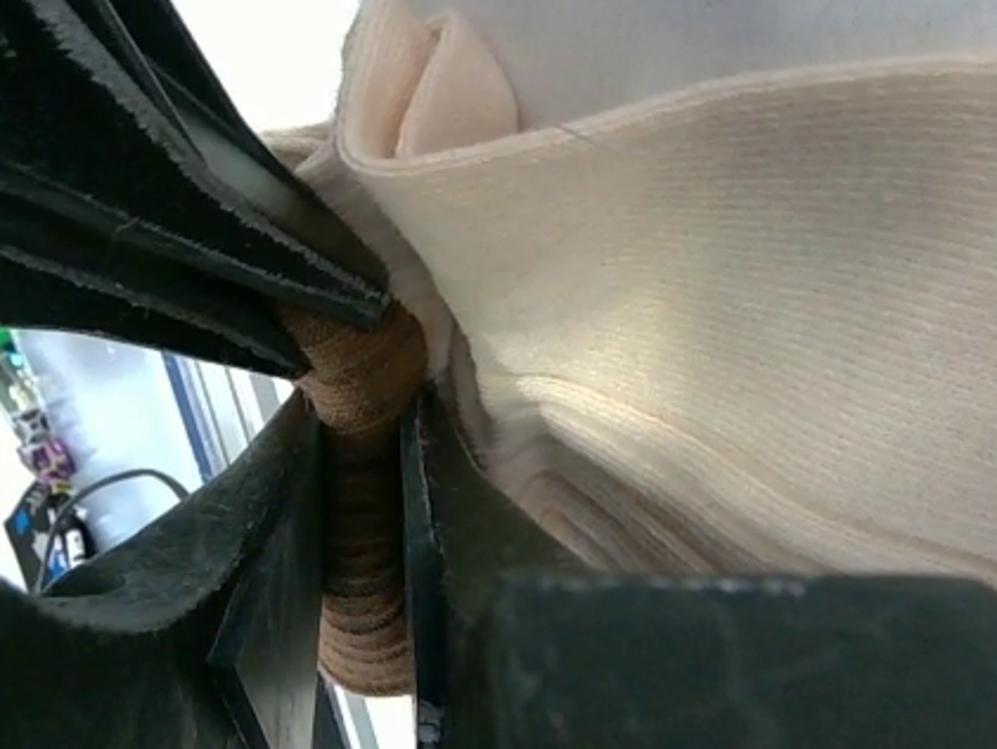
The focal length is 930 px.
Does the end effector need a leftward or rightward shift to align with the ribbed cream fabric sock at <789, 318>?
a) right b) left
a)
